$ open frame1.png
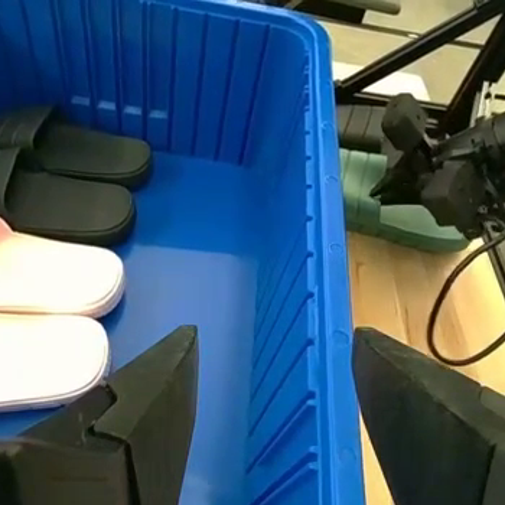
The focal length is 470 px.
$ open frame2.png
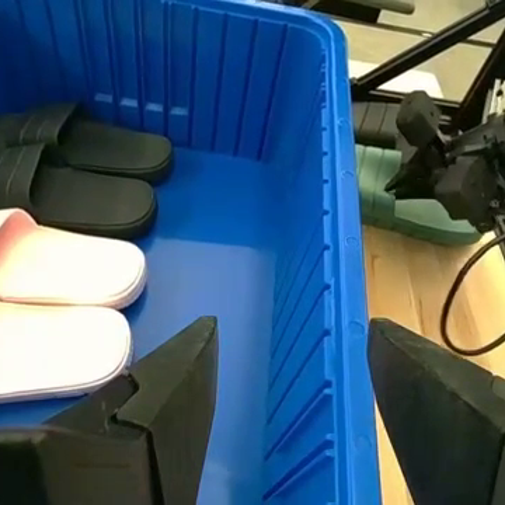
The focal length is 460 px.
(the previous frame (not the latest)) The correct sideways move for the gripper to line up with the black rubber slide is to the left.
